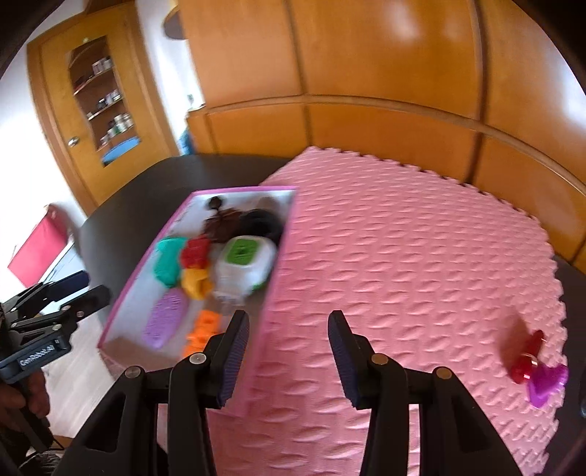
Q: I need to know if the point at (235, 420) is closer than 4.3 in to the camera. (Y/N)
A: N
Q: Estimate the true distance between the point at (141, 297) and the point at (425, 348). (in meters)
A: About 0.338 m, straight-line.
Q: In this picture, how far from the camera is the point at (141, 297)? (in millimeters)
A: 251 mm.
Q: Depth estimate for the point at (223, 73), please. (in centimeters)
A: 45.9 cm from the camera.
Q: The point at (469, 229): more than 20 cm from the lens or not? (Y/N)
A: Y
